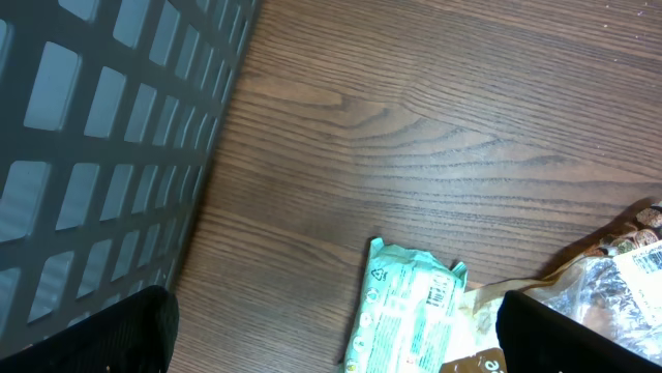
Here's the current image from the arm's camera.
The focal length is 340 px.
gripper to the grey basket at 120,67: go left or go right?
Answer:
Left for the grey basket at 120,67.
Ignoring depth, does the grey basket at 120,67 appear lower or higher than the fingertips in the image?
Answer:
The grey basket at 120,67 is higher in the image.
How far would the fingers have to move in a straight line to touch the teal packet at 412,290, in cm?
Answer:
I estimate 17.9 cm.
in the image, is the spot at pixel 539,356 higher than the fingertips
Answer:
No.
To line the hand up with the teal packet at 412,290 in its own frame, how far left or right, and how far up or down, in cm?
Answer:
It's 6.2 cm to the right and 11.2 cm down in the gripper's frame.
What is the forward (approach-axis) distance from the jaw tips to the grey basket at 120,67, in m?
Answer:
That'd be 0.067 m.
